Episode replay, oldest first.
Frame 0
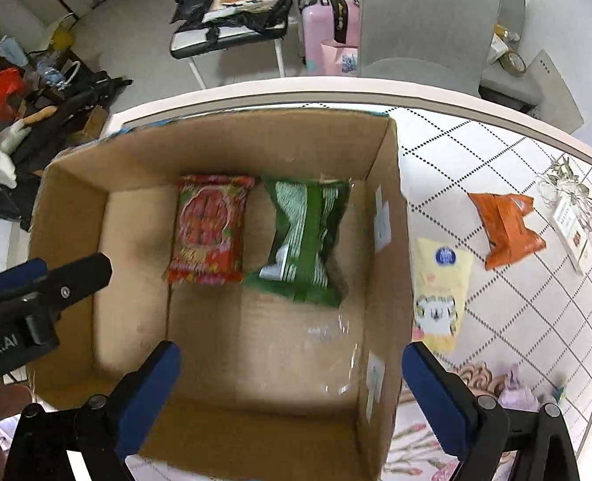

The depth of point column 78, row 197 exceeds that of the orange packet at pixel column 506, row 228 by 1.4 inches.
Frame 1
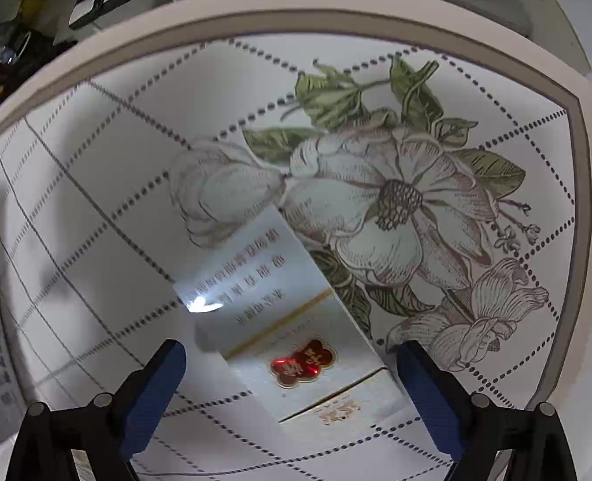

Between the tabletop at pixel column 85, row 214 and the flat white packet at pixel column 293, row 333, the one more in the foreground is the flat white packet.
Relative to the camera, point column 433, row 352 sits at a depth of 4.2 inches.
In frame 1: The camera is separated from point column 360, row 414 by 3.8 inches.
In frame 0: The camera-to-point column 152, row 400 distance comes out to 2.9 inches.
